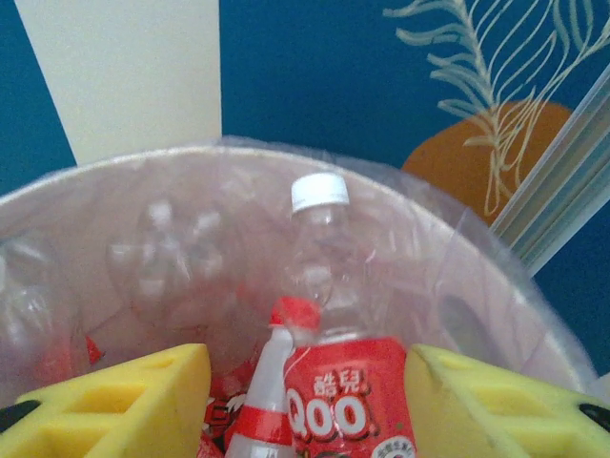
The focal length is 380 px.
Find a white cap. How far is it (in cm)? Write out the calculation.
Position in the image: (315, 190)
Endpoints: (292, 195), (346, 186)
Apparent size = sqrt((346 - 292)**2 + (195 - 186)**2) = 55 px
Physical size ~ 2.9 cm
Depth = focal length * physical size / apparent size = 380 * 2.9 / 55 = 20.0 cm
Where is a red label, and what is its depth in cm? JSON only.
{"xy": [363, 405], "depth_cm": 14.8}
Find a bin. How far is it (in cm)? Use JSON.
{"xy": [460, 296], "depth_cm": 18.7}
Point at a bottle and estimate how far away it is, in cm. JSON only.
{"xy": [344, 371], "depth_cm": 15.5}
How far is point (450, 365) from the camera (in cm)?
7.9
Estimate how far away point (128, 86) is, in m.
0.260
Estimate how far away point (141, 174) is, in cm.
19.3
